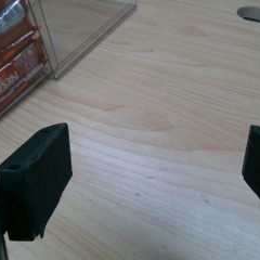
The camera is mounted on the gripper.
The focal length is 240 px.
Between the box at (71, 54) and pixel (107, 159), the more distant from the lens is the box at (71, 54).
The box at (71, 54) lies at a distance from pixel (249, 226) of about 235 millimetres.
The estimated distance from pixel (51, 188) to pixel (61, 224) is 88 millimetres.
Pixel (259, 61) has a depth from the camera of 259 millimetres.
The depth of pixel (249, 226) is 150 millimetres.
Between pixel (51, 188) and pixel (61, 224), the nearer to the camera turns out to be pixel (51, 188).
